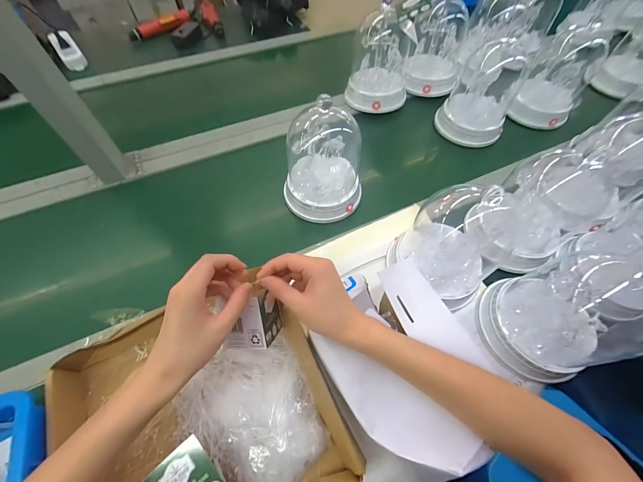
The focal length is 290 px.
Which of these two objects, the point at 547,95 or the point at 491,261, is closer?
the point at 491,261

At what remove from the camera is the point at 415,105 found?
27.90 inches

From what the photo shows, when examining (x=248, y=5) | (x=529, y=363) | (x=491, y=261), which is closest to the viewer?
(x=529, y=363)

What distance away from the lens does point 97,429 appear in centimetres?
25.5

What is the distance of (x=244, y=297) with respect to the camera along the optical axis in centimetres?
32.7

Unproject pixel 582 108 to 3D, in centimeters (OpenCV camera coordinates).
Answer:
(72.8, -36.9, 79.7)

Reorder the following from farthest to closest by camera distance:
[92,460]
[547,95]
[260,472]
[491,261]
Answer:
[547,95], [491,261], [260,472], [92,460]

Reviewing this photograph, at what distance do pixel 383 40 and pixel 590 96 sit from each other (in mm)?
603

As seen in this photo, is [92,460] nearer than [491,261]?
Yes

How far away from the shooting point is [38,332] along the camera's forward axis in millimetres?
1639

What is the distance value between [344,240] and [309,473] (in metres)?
0.335

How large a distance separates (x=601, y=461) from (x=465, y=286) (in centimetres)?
22.2

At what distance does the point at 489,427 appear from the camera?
1.007ft

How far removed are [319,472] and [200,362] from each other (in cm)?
20.4

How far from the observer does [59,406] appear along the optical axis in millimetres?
355

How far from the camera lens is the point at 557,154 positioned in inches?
17.33

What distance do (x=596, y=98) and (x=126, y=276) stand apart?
7.641 feet

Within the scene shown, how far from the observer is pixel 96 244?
61.84 inches

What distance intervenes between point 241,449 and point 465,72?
0.779m

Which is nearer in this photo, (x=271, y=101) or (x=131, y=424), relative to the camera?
(x=131, y=424)

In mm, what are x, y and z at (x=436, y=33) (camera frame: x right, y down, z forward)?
(280, -503, 695)

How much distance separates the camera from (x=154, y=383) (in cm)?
27.1

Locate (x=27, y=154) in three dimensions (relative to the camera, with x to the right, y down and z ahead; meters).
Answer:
(-0.887, -0.262, 0.863)
